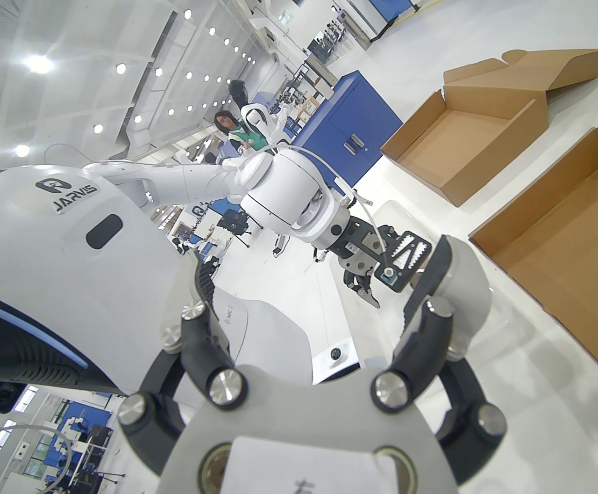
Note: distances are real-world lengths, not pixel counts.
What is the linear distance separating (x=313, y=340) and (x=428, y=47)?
12.164 feet

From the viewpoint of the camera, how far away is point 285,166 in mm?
283

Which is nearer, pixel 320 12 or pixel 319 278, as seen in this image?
pixel 319 278

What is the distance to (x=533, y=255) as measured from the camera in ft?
0.960

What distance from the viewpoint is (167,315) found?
3.31 inches

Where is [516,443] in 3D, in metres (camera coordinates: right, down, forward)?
(0.230, 0.228, 0.215)

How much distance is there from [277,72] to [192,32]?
6.711ft

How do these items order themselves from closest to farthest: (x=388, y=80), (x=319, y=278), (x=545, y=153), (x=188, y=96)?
(x=545, y=153)
(x=319, y=278)
(x=388, y=80)
(x=188, y=96)

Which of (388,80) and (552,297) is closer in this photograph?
(552,297)

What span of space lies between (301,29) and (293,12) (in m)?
0.375

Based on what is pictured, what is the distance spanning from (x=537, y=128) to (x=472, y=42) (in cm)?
267.5

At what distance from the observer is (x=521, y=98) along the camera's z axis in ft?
1.275

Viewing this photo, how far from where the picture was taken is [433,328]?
7.1 centimetres

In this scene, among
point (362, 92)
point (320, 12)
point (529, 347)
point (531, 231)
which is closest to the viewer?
point (529, 347)

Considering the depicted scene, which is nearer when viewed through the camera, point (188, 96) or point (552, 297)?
point (552, 297)

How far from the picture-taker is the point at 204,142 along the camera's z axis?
5.636 m

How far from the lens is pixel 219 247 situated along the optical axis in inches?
172.58

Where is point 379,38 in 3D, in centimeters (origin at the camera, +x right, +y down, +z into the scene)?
(171.2, -454.7, 498.1)

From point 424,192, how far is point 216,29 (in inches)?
268.82

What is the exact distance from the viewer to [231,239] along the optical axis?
181.70 inches

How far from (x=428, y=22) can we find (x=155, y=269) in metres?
4.905

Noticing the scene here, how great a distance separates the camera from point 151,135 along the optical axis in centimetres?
537.1

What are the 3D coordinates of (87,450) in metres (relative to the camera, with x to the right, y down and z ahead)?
(-2.530, 2.491, 2.151)
